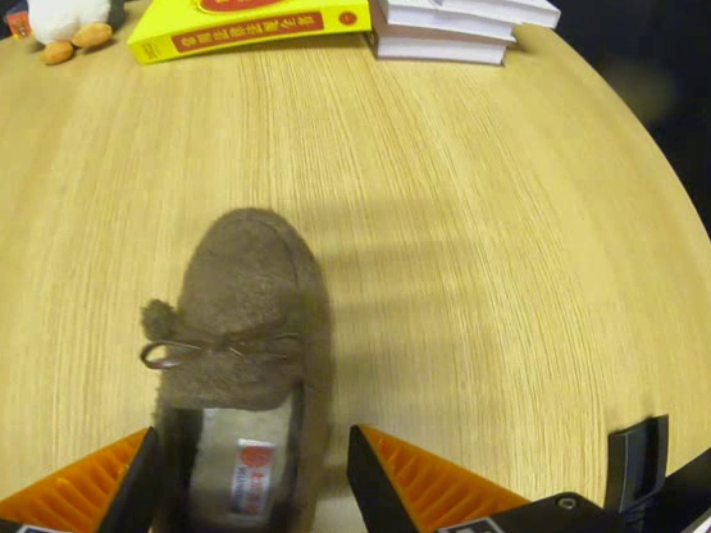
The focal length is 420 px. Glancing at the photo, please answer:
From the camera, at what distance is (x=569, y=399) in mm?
253

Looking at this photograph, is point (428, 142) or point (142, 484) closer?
point (142, 484)

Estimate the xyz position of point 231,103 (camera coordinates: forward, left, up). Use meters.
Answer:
(0.345, 0.106, 0.172)

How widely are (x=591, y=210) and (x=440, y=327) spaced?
7.52 inches

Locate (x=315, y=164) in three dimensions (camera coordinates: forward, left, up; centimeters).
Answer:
(31.8, 2.8, 9.1)

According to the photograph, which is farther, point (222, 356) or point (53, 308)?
point (53, 308)

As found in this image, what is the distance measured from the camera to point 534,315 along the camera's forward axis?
0.279 meters

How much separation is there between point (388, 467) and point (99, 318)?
23.1 centimetres

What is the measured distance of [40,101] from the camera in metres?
0.345

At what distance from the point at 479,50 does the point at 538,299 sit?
0.989ft

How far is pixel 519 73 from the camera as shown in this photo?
40.5 cm

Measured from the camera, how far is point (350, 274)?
0.280 meters

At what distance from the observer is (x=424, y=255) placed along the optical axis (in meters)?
0.291

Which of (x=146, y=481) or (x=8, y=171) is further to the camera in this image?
(x=8, y=171)

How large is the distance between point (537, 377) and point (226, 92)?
0.375 meters

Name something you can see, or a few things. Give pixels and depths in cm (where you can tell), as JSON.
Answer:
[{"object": "yellow book", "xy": [249, 9], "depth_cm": 34.7}, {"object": "brown fuzzy slipper", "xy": [241, 329]}, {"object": "wooden table", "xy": [466, 213], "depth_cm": 31.0}]

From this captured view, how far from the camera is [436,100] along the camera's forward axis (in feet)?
1.198

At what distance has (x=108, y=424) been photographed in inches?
8.59
